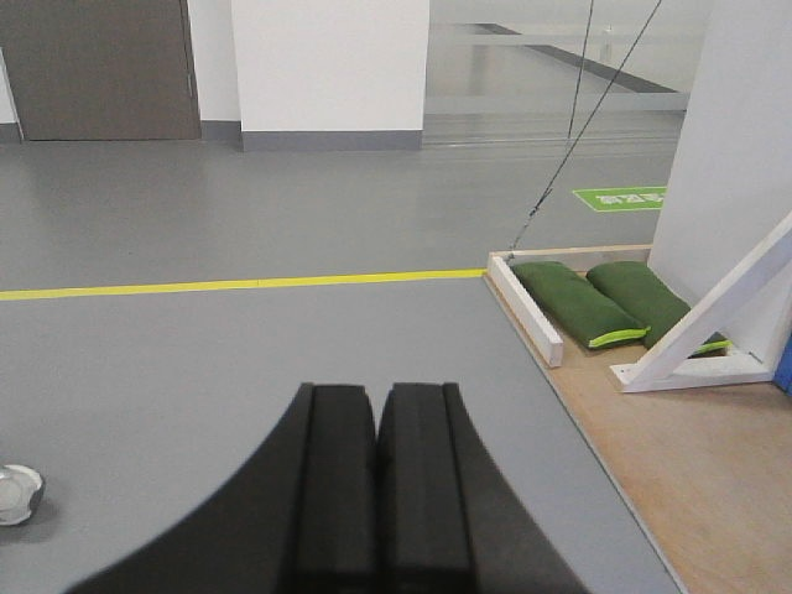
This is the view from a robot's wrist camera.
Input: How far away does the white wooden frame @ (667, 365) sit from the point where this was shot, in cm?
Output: Approximately 146.3 centimetres.
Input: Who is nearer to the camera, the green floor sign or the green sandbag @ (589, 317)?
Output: The green sandbag.
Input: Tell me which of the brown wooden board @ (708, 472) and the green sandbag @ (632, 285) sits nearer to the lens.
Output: The brown wooden board.
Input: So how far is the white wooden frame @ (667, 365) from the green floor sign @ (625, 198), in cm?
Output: Approximately 142.0 centimetres.
